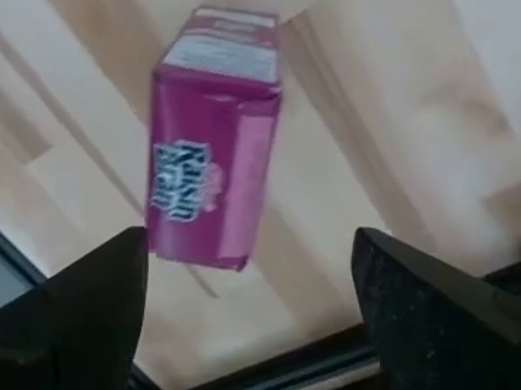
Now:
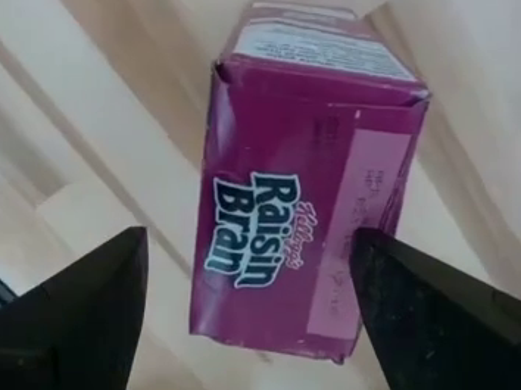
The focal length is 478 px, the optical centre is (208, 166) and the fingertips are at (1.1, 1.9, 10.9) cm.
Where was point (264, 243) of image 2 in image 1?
[186, 190]
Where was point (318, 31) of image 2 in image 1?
[232, 42]
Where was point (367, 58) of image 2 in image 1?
[254, 65]
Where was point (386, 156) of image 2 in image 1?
[260, 133]
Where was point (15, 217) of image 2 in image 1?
[8, 172]
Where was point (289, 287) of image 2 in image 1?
[205, 223]
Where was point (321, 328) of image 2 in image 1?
[229, 252]
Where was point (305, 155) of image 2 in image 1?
[210, 131]
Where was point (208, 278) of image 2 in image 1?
[151, 212]
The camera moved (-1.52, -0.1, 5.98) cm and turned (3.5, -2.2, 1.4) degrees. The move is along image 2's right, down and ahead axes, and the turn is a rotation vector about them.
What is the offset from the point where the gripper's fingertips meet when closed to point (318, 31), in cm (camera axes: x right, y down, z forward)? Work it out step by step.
In image 1: (232, 42)
Lens distortion: small
Corrected for the turn = (232, 42) rotated by (-3.5, 2.2, -1.4) degrees = (247, 72)
Disparity in x = 247 - 318 = -71 px
Pixels from centre = 247 - 208 = 39 px
Depth = (focal length · move right - pixels from centre · move ahead) / disparity = (478 · (-1.52) - 39 · 5.98) / (-71) = (-726.56 - 233.22) / (-71) = -959.78 / (-71) = 13.5 cm
Right of the camera = (x - centre x) · depth / focal length = (318 - 208) · 13.5 / 478 = 3.1 cm
Down from the camera = (y - centre y) · depth / focal length = (31 - 166) · 13.5 / 478 = -3.8 cm
From the fingertips = (right, down, depth) - fingertips = (3.1, -3.8, 13.5) - (1.1, 1.9, 10.9) = (2.0, -5.7, 2.6) cm
If I closed now, would that point be between the fingertips? no
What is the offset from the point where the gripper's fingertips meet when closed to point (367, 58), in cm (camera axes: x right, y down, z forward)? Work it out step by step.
In image 1: (254, 65)
Lens distortion: small
Corrected for the turn = (254, 65) rotated by (-3.5, 2.2, -1.4) degrees = (270, 93)
Disparity in x = 270 - 367 = -97 px
Pixels from centre = 270 - 208 = 62 px
Depth = (focal length · move right - pixels from centre · move ahead) / disparity = (478 · (-1.52) - 62 · 5.98) / (-97) = (-726.56 - 370.76) / (-97) = -1097.32 / (-97) = 11.3 cm
Right of the camera = (x - centre x) · depth / focal length = (367 - 208) · 11.3 / 478 = 3.8 cm
Down from the camera = (y - centre y) · depth / focal length = (58 - 166) · 11.3 / 478 = -2.6 cm
From the fingertips = (right, down, depth) - fingertips = (3.8, -2.6, 11.3) - (1.1, 1.9, 10.9) = (2.7, -4.5, 0.4) cm
If I closed now, would that point be between the fingertips? no
